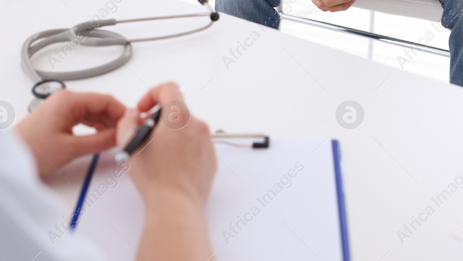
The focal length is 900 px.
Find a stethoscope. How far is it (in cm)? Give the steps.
Position in the image: (96, 40)
Edges: (21, 65), (216, 12)
Span in pixels = sqrt((216 - 21)^2 + (65 - 12)^2) = 202 px
Real span: about 33.5 cm
Depth = focal length * real span / span in pixels = 900 * 33.5 / 202 = 149.3 cm
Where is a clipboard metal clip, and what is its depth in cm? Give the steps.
Position in the image: (241, 139)
Edges: (212, 137), (269, 142)
Span in pixels = sqrt((269 - 212)^2 + (142 - 137)^2) = 57 px
Real span: about 8.1 cm
Depth = focal length * real span / span in pixels = 900 * 8.1 / 57 = 127.9 cm
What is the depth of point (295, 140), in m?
1.29
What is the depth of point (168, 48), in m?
1.50
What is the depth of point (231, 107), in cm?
135.5
